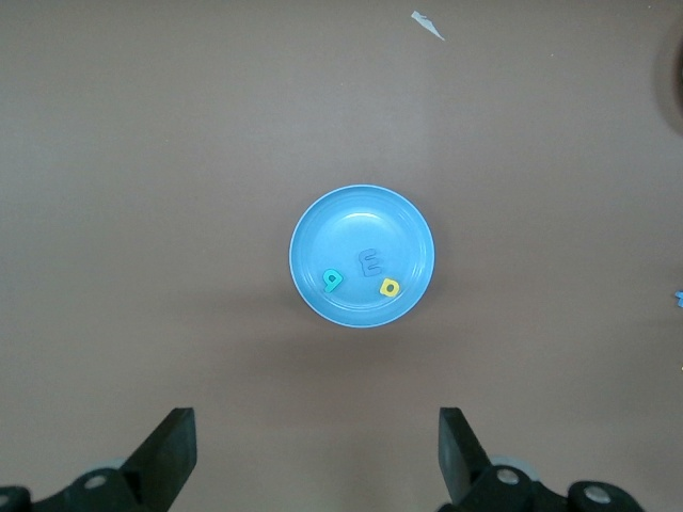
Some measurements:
Would the blue plate make it through a 40 cm-wide passage? Yes or no? yes
Along the viewing direction, how far away is the blue plate (cm)? around 58.0 cm
